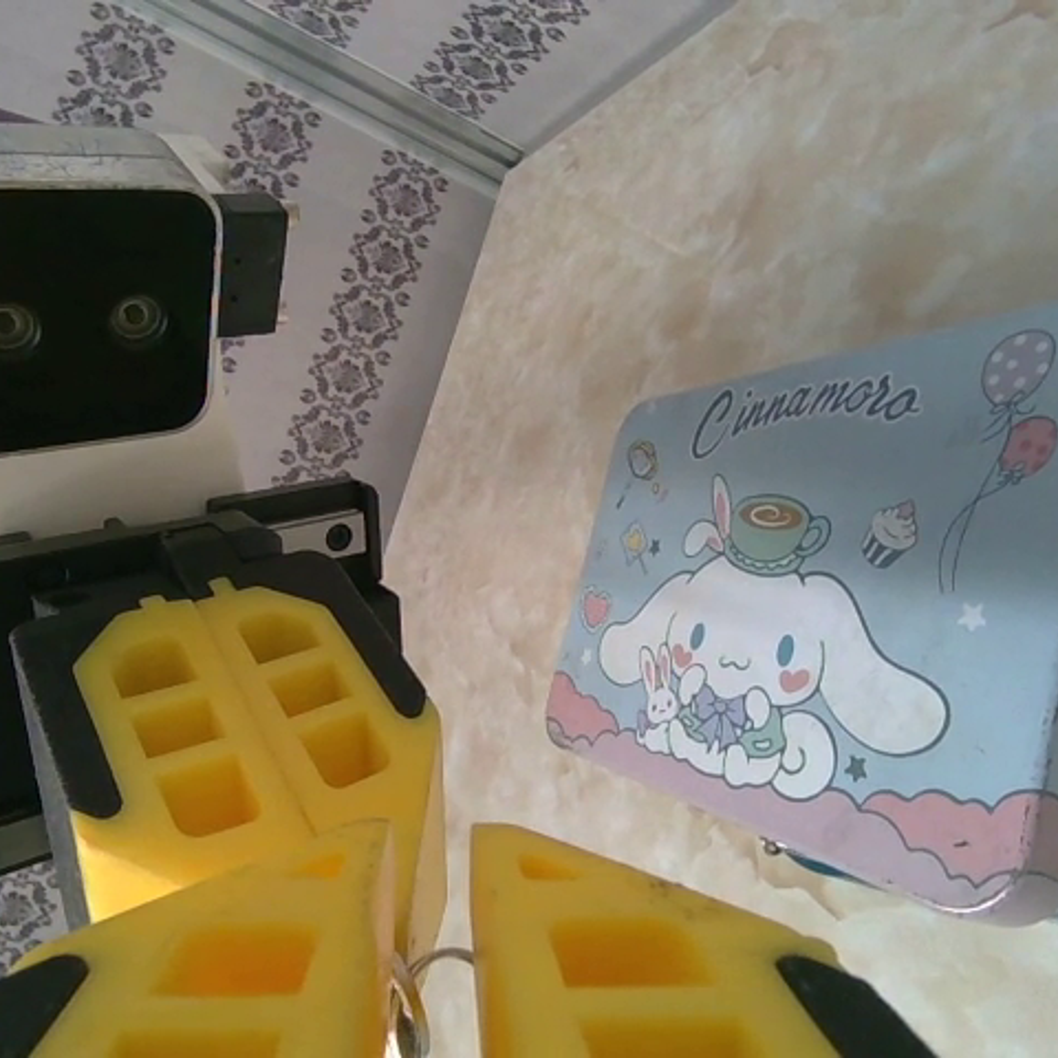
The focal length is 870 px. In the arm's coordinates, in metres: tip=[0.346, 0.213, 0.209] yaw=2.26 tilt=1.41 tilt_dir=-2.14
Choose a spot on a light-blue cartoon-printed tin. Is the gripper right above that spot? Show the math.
Light-blue cartoon-printed tin: at (849, 640)
Going straight down, the gripper lands: right of the image
Error right in the image ≈ -0.017 m
Error up in the image ≈ 0.084 m
Image right, in the arm's axes = (cos(yaw), sin(yaw)) = (cos(2.26), sin(2.26)) = (-0.636, 0.772)
Image up, in the arm's axes = (-sin(yaw), cos(yaw)) = (-0.772, -0.636)
Move = error right × image right + error up × image up = -0.017 × (-0.636, 0.772) + 0.084 × (-0.772, -0.636) = (-0.054, -0.067) m
New position = tip + move = (0.346, 0.213) + (-0.054, -0.067) = (0.292, 0.146) m
Length of the move = √((-0.054)² + (-0.067)²) = 0.086 m
Lined up (within 0.02 m)? 0.086 ≥ 0.02, so no
